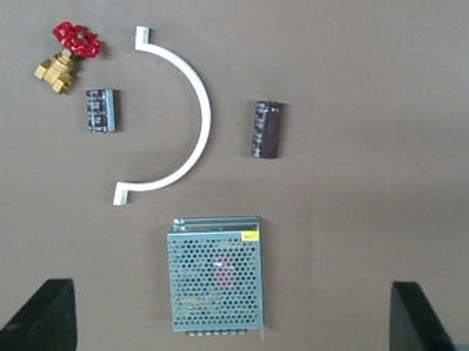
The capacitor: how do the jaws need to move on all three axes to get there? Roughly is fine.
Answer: 1 centimetre right; 0 centimetres up; 41 centimetres forward
